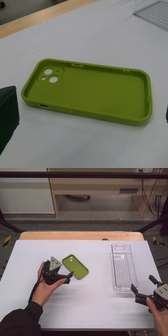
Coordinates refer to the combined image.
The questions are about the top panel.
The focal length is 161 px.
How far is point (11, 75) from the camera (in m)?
0.239
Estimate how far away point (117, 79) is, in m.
0.216
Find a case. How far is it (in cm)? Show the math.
Pixel: (88, 90)
Endpoints: (28, 79), (152, 100)
Apparent size = √((152 - 28)² + (100 - 79)²) = 126 px
True size ≈ 15.5 cm
Distance from the camera = focal length × true size / apparent size = 161 × 15.5 / 126 = 19.8 cm
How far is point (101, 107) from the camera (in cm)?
19.0
